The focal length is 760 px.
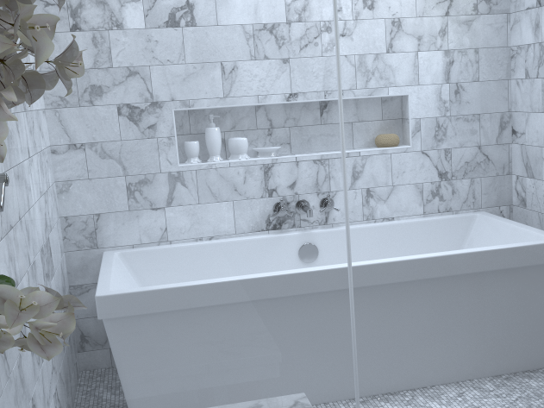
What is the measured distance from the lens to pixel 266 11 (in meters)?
5.67

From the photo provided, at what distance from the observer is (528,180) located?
5105 millimetres

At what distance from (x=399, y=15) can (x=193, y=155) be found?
71.3 inches

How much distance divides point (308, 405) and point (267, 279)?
3273mm

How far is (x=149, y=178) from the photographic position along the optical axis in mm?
5458

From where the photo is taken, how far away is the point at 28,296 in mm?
801

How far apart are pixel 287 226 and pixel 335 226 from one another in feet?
1.09

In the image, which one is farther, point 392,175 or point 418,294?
point 392,175

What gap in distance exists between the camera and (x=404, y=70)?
5488 millimetres

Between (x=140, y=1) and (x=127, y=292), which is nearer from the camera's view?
(x=127, y=292)

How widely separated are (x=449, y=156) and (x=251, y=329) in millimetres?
1953

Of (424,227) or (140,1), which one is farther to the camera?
(140,1)

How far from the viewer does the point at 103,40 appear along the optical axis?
5.72 meters

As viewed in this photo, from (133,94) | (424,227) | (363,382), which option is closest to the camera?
(363,382)

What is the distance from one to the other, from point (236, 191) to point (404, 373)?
1.84 m

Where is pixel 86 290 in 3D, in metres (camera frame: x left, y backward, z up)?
(1.27, -5.34, -0.59)

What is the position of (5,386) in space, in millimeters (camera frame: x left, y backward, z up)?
(1328, -3890, -916)

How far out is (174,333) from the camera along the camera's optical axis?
4.48 metres

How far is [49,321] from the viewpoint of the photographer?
817 mm

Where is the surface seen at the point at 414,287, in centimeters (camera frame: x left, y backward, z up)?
(-82, -433, -48)

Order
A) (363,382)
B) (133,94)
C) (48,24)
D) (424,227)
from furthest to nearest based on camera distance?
(133,94) → (424,227) → (363,382) → (48,24)

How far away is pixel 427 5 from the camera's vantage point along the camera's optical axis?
5600 millimetres

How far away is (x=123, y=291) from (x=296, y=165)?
1.52 m
